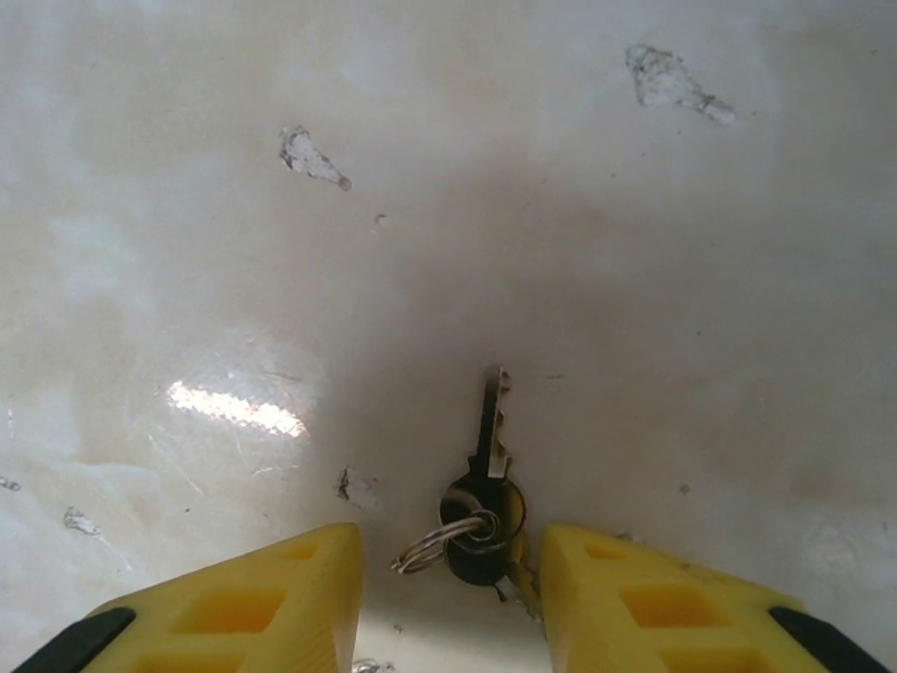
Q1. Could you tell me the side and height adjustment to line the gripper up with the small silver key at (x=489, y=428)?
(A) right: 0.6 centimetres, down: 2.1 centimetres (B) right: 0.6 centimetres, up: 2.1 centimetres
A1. B

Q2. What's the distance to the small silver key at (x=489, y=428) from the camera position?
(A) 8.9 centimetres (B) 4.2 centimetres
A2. A

